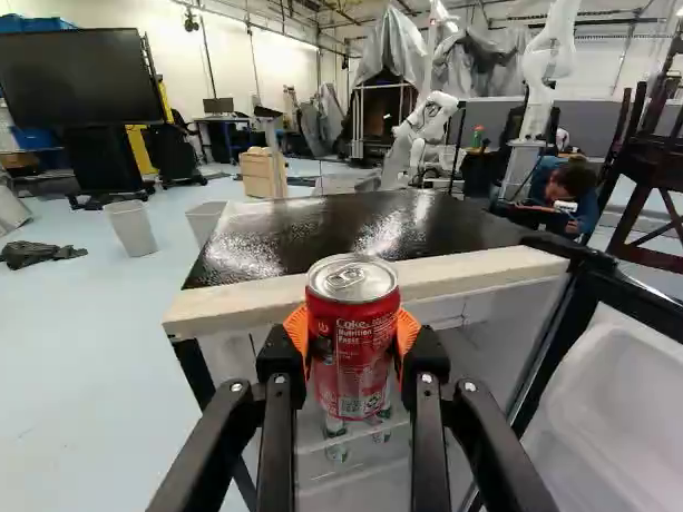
How do the fridge at x=322, y=230 and point x=351, y=181 compare, which is closer to the camera? Answer: fridge at x=322, y=230
Point x=565, y=121: more than 1 m from the lens or not? Answer: Yes.
is point x=77, y=232 more distant from the lens than point x=172, y=72 Answer: No.
For my depth test, please say which of point x=241, y=344 and point x=533, y=131 is the farther object. Answer: point x=533, y=131
Based on this photo, what's the distance between the fridge at x=322, y=230 and point x=241, y=344 (m)? Just the number. Answer: 0.2
